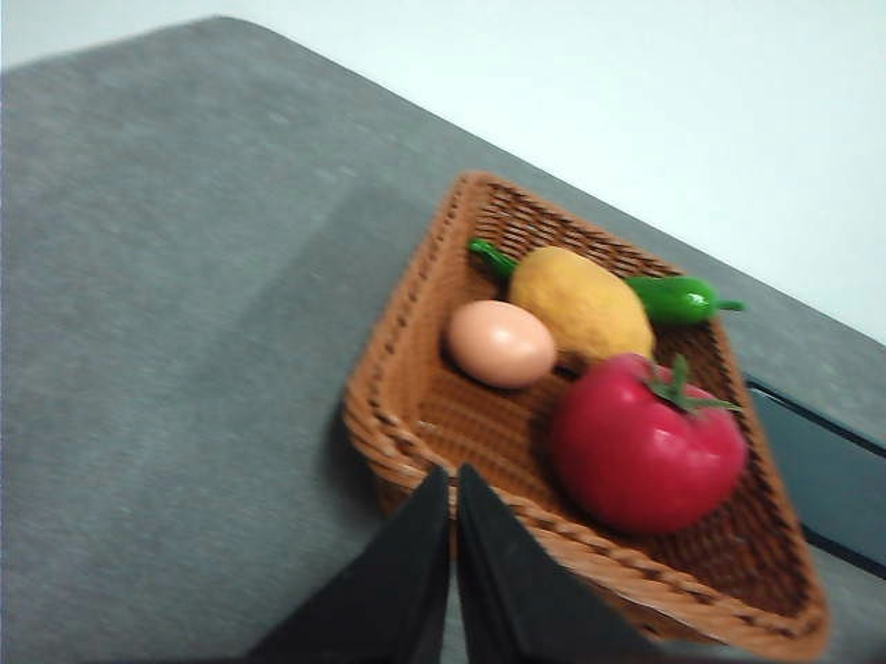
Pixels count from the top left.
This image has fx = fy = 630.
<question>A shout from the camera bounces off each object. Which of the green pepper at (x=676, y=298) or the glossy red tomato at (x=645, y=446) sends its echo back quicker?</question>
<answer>The glossy red tomato.</answer>
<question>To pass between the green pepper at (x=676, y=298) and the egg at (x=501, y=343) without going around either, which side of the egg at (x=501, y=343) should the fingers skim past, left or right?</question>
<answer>Right.</answer>
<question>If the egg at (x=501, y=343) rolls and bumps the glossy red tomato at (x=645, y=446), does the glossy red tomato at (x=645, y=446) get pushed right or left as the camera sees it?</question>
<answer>Right.</answer>
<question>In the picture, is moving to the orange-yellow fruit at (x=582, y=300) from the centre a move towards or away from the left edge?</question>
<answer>Away from.</answer>
